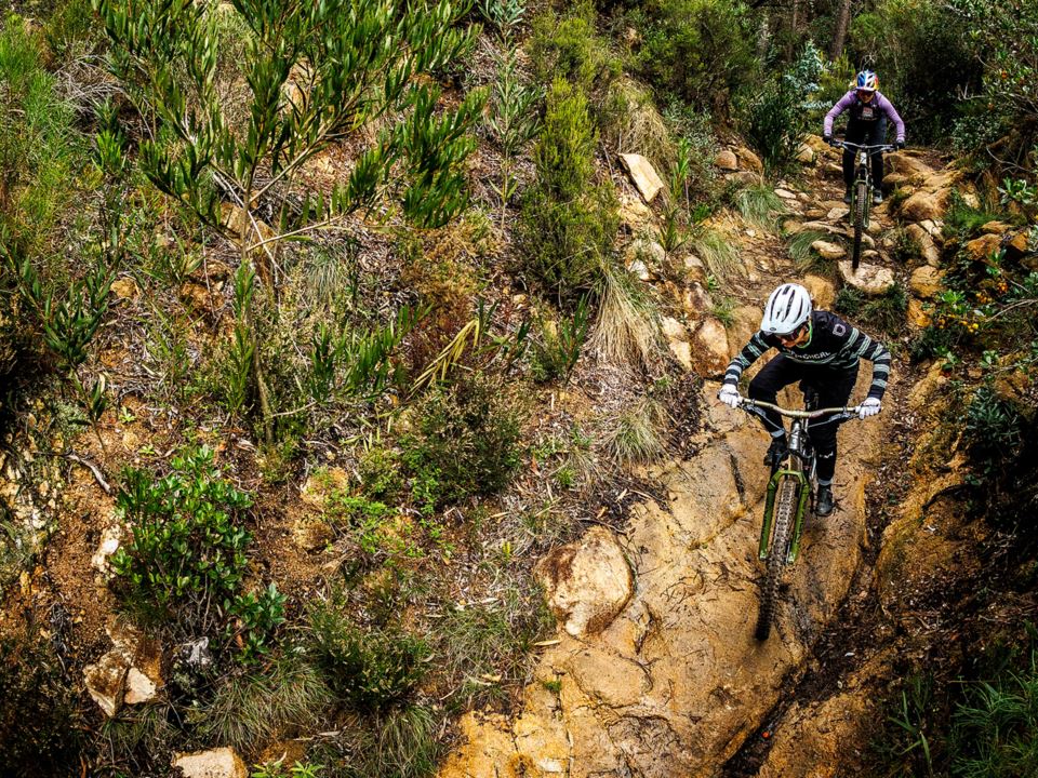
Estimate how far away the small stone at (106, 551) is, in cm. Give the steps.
Endpoints: (117, 524), (97, 570)
Physical span ≈ 30.9 cm
Span in pixels = √((117 − 97)² + (570 − 524)²) = 50 px
Focal length ≈ 770 px
Depth = focal length × physical span / span in pixels = 770 × 30.9 / 50 = 475.9 cm
